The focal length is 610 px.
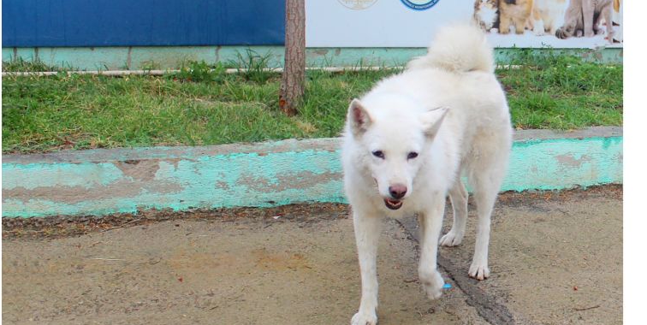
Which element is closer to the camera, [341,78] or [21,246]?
[21,246]

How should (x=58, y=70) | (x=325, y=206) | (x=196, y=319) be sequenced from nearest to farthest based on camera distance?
(x=196, y=319), (x=325, y=206), (x=58, y=70)

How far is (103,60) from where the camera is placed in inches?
266

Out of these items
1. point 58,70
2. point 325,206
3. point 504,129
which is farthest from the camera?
point 58,70

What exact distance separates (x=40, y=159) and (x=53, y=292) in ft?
4.23

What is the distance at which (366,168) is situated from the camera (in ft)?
9.87

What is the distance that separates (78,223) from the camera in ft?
14.0

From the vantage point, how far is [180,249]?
3.97 m

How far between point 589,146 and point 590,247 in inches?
54.2

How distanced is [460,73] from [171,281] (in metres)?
2.15

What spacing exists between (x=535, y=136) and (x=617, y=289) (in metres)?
1.91

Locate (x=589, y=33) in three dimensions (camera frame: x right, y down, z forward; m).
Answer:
(3.34, -1.62, 7.76)

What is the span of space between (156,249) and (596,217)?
3.20 meters

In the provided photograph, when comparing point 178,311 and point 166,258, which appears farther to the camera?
point 166,258

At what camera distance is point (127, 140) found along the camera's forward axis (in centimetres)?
478

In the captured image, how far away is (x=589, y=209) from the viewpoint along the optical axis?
15.7 ft

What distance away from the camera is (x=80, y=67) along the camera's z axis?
667 cm

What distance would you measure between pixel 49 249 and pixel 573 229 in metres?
3.58

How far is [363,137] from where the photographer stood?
301cm

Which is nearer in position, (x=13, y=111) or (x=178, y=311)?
(x=178, y=311)

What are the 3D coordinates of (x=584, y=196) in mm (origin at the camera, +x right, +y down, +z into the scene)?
(2148, 278, 5080)

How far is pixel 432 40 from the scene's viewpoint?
3973mm

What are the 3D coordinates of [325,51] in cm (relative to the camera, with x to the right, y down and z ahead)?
(2, -130, 722)
